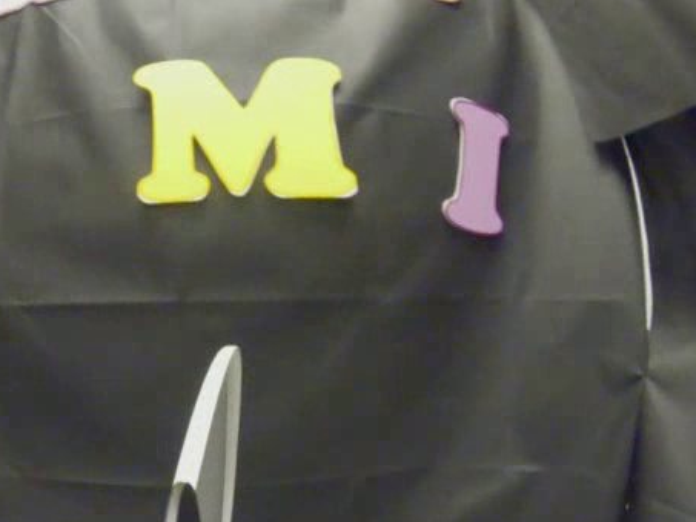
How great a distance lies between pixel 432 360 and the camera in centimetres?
98.2

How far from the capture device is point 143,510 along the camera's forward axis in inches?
32.26

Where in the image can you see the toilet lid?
(214,446)

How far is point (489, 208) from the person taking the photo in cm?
103.0

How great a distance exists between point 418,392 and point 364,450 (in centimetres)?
17.4

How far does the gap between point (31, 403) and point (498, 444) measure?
1.004 meters

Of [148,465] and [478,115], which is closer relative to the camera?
[148,465]

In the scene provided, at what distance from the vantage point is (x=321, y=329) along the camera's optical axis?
3.072ft

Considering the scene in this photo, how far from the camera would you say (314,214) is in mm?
952

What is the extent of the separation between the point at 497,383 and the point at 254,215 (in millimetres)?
634

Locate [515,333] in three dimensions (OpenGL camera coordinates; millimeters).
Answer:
(368, -157, -1018)

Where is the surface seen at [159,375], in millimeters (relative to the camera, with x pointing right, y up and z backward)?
(-353, -244, -859)

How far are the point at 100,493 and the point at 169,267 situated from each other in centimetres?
55.5

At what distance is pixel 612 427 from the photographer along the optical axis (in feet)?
3.258

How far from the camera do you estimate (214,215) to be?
0.910m

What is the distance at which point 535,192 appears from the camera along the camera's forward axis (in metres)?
1.044
